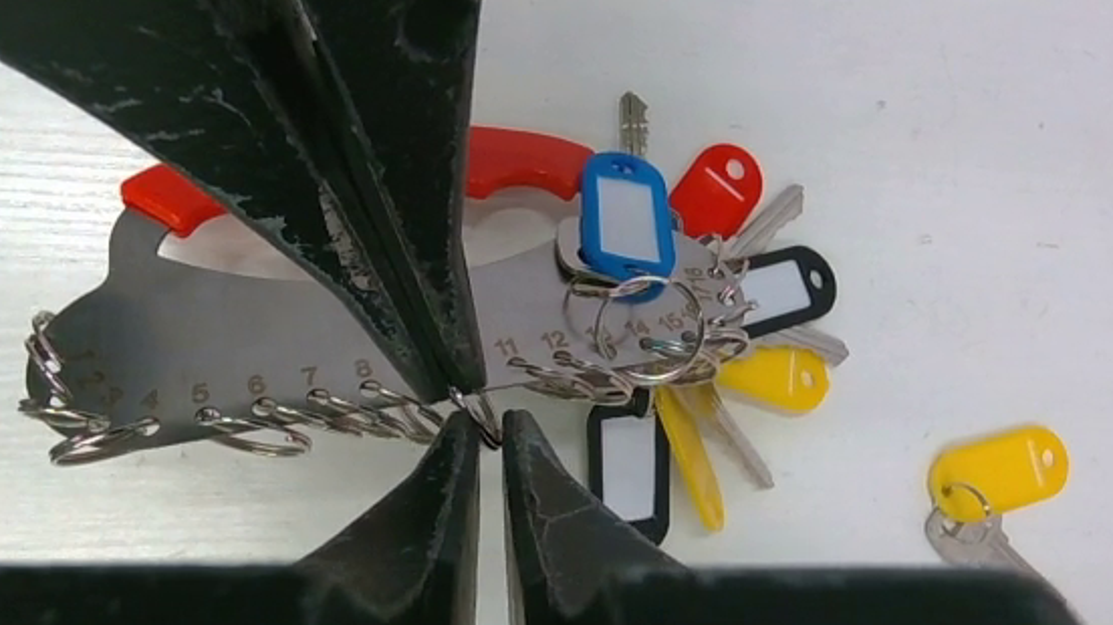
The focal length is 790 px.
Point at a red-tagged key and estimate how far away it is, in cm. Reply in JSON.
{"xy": [714, 196], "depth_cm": 22.0}
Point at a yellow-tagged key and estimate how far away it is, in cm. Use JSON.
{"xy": [1015, 468], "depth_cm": 23.2}
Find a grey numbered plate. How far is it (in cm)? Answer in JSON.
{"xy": [172, 341], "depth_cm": 15.5}
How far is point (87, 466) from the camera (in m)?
0.19
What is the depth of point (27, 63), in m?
0.06
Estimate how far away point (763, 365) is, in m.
0.22
